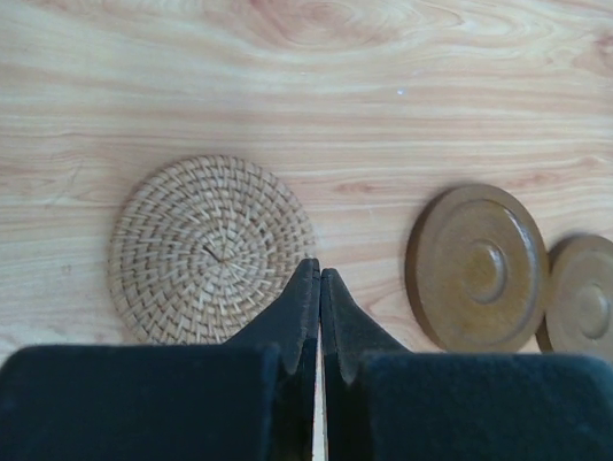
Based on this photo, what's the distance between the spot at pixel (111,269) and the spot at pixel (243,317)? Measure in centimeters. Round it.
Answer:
6 centimeters
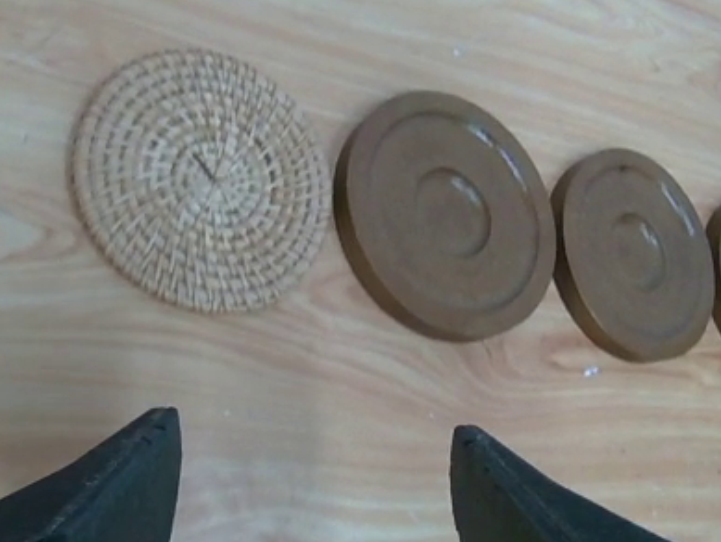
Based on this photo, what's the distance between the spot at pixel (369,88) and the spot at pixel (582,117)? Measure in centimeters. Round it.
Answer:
13 centimeters
